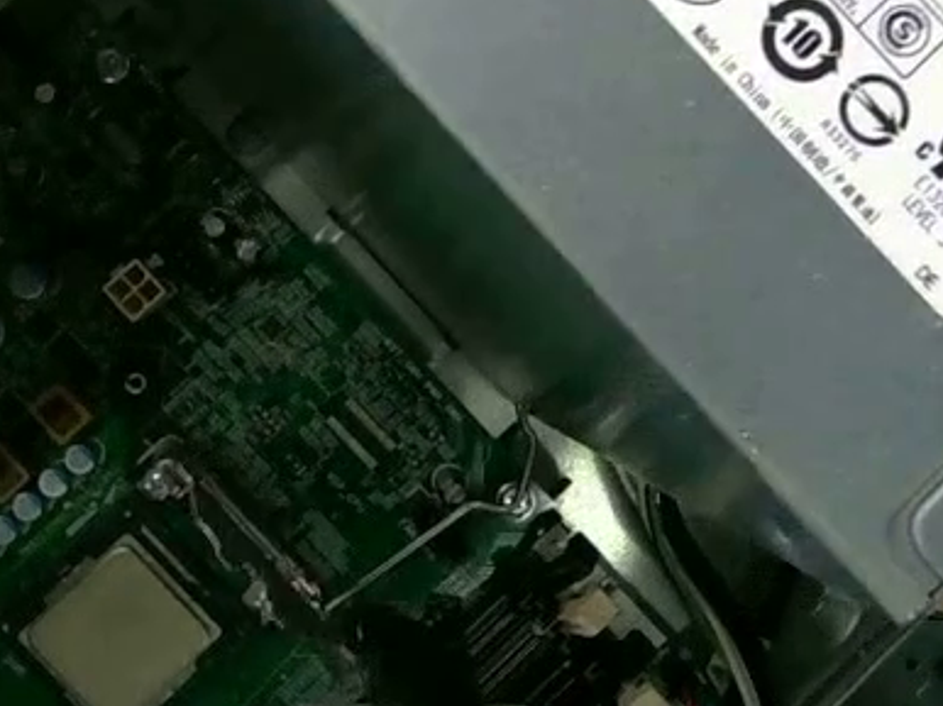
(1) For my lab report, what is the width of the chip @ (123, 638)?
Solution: 3.2 centimetres.
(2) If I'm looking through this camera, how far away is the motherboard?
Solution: 21.0 centimetres.
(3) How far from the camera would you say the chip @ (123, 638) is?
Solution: 20.6 centimetres.
